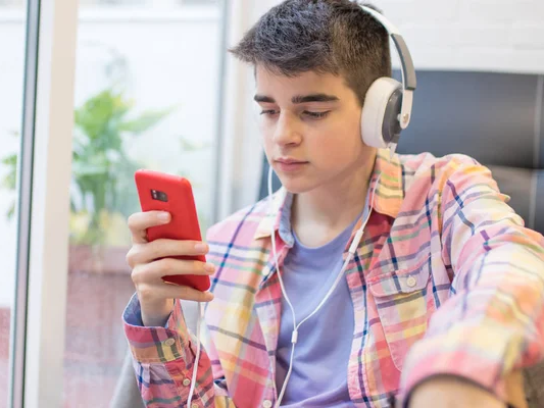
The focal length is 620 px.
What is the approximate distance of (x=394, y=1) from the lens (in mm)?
1803

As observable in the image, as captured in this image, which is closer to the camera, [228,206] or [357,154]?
[357,154]

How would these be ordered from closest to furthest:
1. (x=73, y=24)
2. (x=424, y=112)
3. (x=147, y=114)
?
1. (x=73, y=24)
2. (x=424, y=112)
3. (x=147, y=114)

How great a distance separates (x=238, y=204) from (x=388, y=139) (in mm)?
1181

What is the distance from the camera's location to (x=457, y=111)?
146 cm

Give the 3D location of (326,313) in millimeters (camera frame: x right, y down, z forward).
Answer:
(94, 190, 1075)

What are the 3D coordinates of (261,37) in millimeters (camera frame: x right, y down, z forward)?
(-18, -290, 1074)

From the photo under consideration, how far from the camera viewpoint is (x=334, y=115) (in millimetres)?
1045

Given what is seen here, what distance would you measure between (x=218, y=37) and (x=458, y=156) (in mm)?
1271

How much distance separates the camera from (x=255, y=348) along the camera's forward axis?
3.63ft

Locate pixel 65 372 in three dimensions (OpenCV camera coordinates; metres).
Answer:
(-0.47, 0.38, 1.40)

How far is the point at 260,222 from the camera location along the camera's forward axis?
1.23 metres

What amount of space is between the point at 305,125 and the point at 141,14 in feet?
3.28

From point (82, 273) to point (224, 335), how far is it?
67 centimetres

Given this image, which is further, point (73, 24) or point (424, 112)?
point (424, 112)

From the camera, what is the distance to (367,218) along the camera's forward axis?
109 centimetres

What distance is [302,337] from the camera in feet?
3.57

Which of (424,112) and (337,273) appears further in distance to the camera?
(424,112)

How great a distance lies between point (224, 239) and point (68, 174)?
1.07 ft

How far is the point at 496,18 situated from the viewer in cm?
170

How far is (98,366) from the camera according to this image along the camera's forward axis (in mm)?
1657

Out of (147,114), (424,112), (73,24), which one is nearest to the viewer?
(73,24)

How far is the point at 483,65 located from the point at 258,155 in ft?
2.51
